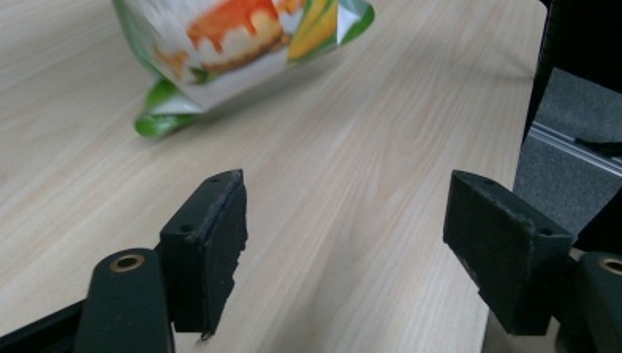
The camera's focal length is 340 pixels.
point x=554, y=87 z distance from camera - 135.6 centimetres
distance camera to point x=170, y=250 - 7.0 centimetres
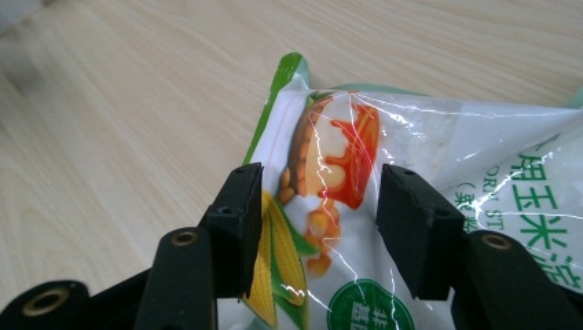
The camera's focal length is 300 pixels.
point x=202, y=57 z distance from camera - 21.4 centimetres
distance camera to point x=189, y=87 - 20.3 centimetres
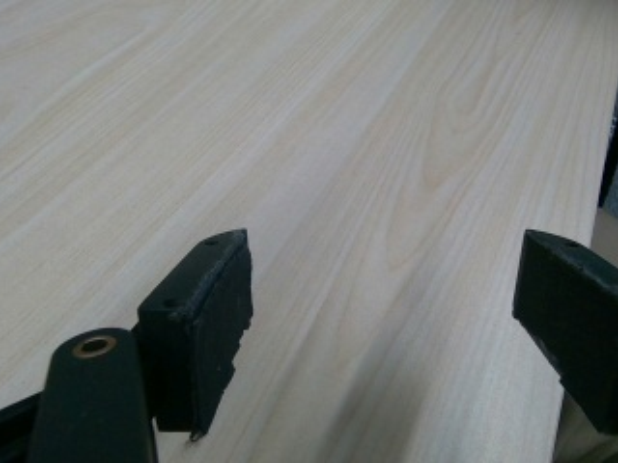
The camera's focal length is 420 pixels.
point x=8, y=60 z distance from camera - 19.8 centimetres
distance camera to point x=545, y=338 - 8.5 centimetres
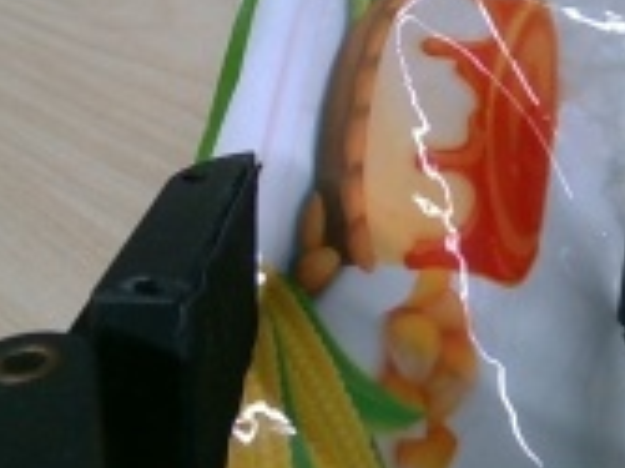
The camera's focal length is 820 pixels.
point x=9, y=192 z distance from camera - 18.6 centimetres
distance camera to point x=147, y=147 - 18.1 centimetres
